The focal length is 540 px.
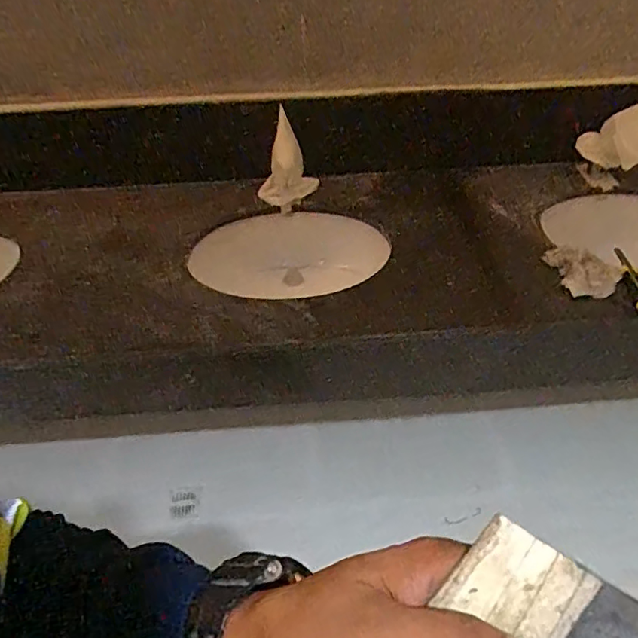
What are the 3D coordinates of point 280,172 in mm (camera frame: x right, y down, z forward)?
(-92, -351, 1282)

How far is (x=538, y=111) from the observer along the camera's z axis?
1.269m

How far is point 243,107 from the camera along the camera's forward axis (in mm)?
1075

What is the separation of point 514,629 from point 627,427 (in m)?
1.935

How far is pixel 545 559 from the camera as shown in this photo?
209mm

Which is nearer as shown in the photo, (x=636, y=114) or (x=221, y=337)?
(x=221, y=337)

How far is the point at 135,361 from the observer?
106.3 centimetres

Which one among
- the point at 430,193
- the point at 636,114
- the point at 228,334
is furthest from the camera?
the point at 430,193

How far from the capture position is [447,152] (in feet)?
4.380

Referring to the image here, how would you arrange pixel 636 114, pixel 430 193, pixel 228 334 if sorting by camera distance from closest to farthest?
1. pixel 228 334
2. pixel 636 114
3. pixel 430 193

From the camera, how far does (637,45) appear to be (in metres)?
1.216

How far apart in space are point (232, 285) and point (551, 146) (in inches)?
34.54

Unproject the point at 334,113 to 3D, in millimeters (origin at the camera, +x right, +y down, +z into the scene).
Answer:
(32, -442, 1150)

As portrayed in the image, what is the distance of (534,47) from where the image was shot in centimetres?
113.1

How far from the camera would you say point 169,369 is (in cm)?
108.0

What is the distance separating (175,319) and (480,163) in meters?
0.862

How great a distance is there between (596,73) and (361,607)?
1.377 meters

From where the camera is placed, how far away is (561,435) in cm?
189.5

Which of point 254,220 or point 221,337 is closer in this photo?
point 221,337

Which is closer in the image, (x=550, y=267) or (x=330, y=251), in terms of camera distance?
(x=550, y=267)

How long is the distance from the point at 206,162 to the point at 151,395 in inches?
19.96

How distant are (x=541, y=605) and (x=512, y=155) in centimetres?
132.0

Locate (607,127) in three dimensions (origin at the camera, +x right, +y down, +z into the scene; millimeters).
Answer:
(687, -456, 1259)
